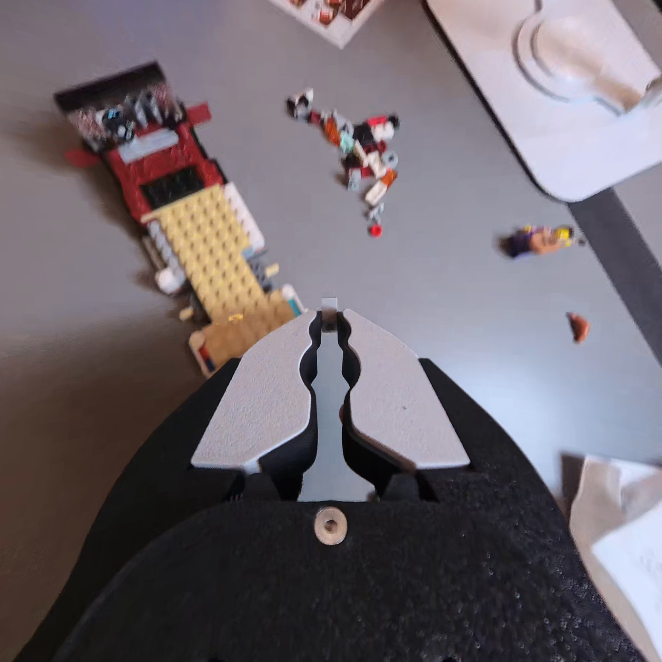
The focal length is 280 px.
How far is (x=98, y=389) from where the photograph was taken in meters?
0.163

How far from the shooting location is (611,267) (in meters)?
0.212

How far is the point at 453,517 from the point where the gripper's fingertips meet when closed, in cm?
10.5

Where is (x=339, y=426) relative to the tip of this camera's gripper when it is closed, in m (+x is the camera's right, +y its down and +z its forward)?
(0.006, 0.068, 0.029)

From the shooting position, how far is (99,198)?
18.1cm

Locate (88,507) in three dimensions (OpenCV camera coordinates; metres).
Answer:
(-0.133, 0.097, 0.153)

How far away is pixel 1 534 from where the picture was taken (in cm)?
14.6

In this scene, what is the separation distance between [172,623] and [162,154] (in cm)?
20.5

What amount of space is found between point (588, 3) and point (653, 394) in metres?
0.338

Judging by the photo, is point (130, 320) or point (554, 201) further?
point (554, 201)

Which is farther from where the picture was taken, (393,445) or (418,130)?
(418,130)

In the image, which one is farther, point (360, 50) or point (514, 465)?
point (360, 50)

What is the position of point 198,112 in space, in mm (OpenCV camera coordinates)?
(-77, -128, 162)

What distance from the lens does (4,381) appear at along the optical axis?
0.519ft

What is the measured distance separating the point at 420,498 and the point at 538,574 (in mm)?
21

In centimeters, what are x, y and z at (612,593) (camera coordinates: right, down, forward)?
(13.7, 12.7, 13.5)

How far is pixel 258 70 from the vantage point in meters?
0.208

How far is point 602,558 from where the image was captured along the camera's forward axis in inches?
5.39

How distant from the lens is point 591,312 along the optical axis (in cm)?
20.4

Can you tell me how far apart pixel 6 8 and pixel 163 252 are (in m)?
0.225

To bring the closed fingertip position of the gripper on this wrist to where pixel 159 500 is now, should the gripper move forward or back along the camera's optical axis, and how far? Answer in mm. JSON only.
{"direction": "back", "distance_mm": 87}

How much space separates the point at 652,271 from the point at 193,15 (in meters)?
0.402

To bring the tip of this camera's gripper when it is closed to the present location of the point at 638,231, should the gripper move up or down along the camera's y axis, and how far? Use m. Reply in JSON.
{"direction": "up", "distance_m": 0.071}

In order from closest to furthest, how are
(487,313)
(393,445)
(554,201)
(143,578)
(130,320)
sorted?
1. (143,578)
2. (393,445)
3. (130,320)
4. (487,313)
5. (554,201)

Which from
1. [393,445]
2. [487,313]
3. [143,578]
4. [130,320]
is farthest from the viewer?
[487,313]

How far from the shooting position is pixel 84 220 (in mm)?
178

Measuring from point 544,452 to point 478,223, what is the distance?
165 mm
